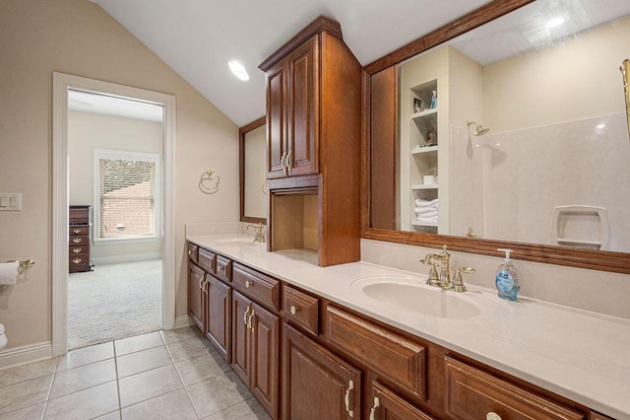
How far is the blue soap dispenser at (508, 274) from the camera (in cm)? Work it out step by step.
Opposite edges: (507, 248), (507, 300)
Real size ≈ 19.0 cm
Size in pixels = 300 - 248 = 52 px
Focal length ≈ 290 px
Distance = focal length · real size / size in pixels = 290 · 19.0 / 52 = 106.0 cm
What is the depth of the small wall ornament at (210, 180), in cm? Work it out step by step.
Opposite edges: (209, 169), (209, 195)
Real size ≈ 26.2 cm
Size in pixels = 195 - 169 = 26 px
Distance = focal length · real size / size in pixels = 290 · 26.2 / 26 = 292.2 cm
